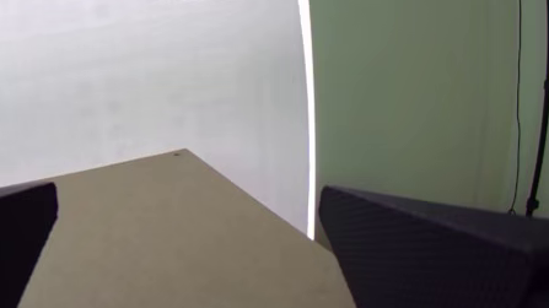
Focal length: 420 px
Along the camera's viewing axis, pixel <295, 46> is 73 centimetres out.
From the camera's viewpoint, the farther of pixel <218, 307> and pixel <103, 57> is pixel <103, 57>.
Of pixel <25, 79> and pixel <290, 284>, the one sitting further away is pixel <25, 79>.
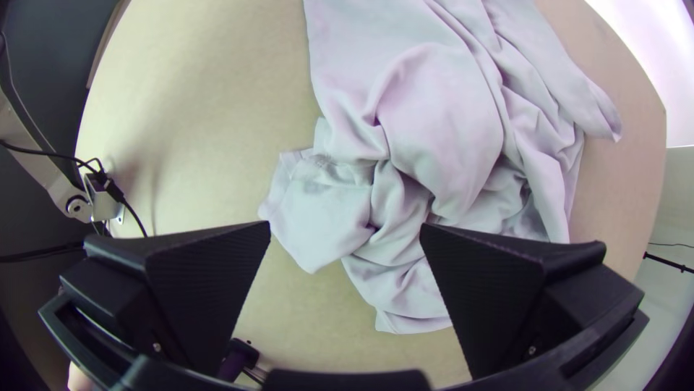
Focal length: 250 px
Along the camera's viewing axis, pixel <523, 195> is 20 centimetres out.
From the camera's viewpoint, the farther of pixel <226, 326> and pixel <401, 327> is pixel <401, 327>.
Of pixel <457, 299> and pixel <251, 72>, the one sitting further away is pixel <251, 72>.
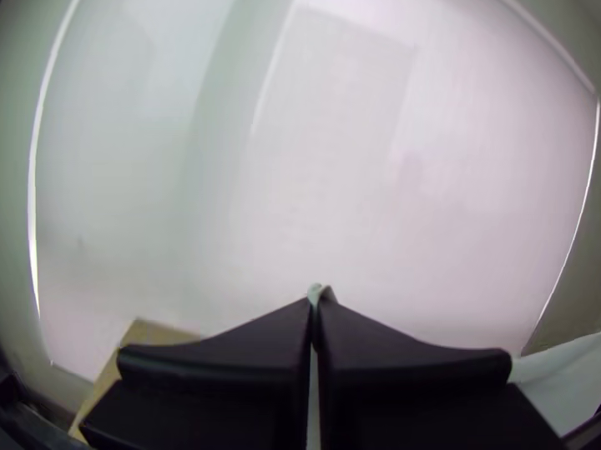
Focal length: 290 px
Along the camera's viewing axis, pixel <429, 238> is 69 centimetres out.
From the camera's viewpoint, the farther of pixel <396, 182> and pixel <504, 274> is pixel <504, 274>.
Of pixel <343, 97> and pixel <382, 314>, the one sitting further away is pixel <382, 314>.
